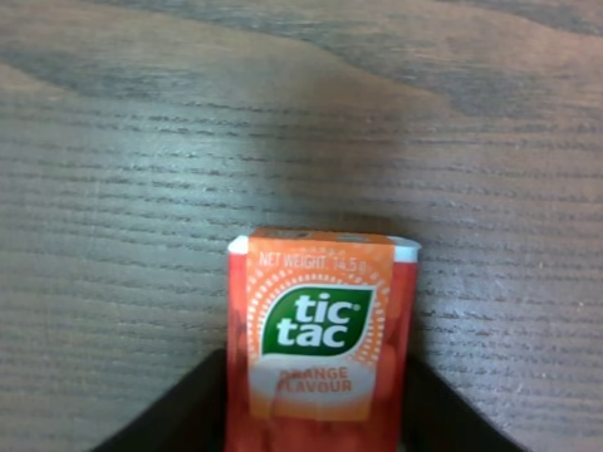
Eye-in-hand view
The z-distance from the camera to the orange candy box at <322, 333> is 3.1 inches.
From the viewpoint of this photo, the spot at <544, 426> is 3.9 inches away.
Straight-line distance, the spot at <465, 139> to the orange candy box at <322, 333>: 2.1 inches.
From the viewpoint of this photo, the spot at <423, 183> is 3.7 inches away.
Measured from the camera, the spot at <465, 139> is 3.7 inches away.
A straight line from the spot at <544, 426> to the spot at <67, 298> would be 4.7 inches long.
